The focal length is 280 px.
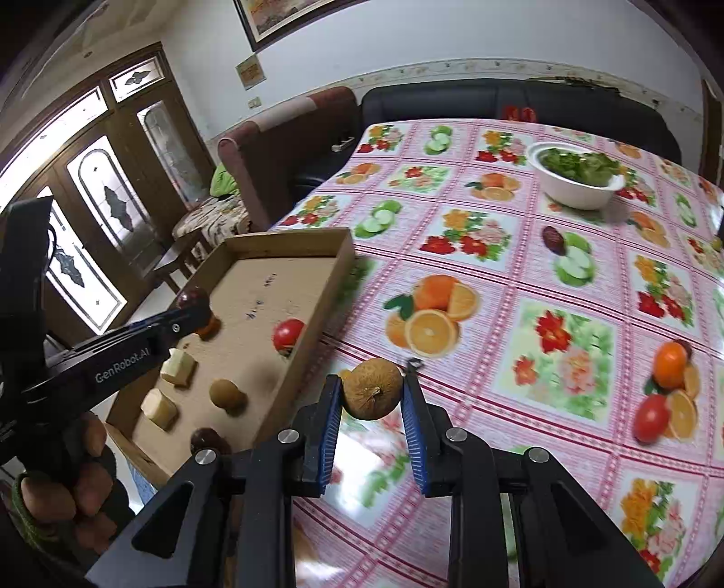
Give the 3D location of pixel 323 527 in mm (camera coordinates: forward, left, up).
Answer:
(139, 30, -140)

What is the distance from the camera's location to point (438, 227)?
0.314 meters

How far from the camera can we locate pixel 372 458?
0.551ft

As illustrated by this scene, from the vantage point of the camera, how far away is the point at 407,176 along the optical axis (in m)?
0.420

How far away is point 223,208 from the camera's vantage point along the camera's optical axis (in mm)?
1837

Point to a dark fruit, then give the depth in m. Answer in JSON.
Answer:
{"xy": [553, 240], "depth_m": 0.235}

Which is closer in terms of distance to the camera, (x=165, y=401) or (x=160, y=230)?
(x=165, y=401)

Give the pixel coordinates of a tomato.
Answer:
(652, 419)

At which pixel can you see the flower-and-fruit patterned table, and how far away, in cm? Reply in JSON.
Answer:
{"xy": [498, 281], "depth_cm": 24.0}

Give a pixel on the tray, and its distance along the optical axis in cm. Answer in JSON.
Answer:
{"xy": [335, 281], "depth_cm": 25.8}

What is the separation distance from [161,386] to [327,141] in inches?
63.09

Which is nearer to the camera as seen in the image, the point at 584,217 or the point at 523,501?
the point at 523,501

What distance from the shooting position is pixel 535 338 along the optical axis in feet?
0.633

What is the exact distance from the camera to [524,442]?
14.7 centimetres

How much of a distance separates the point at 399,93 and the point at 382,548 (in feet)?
5.789

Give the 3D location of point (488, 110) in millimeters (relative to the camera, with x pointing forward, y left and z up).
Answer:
(1016, -583, 989)

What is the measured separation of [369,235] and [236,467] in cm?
30.7

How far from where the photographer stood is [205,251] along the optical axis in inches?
66.31

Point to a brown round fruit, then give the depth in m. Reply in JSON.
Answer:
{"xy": [372, 395], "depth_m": 0.111}

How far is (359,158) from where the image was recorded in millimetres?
500

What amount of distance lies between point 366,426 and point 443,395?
5.8 cm

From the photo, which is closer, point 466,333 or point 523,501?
point 523,501
